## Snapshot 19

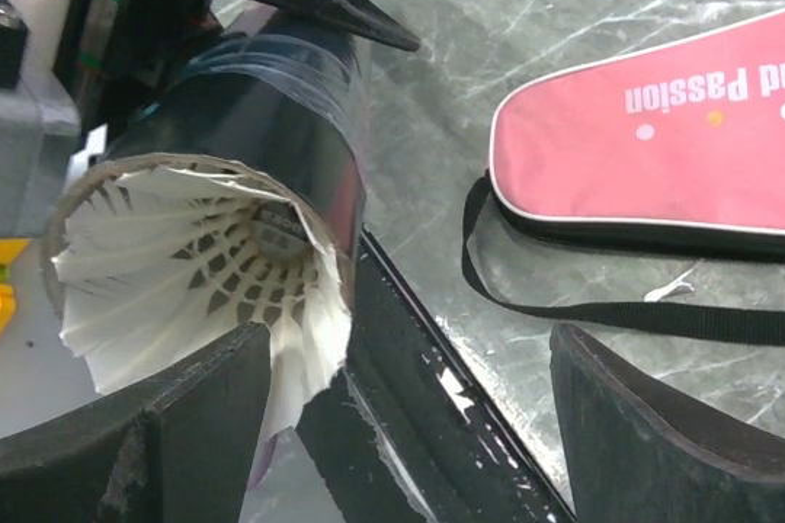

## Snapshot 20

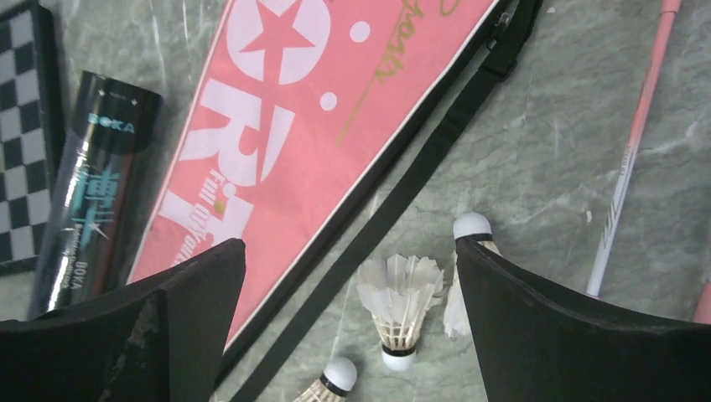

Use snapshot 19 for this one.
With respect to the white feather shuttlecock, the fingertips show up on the right side of the frame.
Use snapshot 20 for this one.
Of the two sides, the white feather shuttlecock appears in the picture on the right.
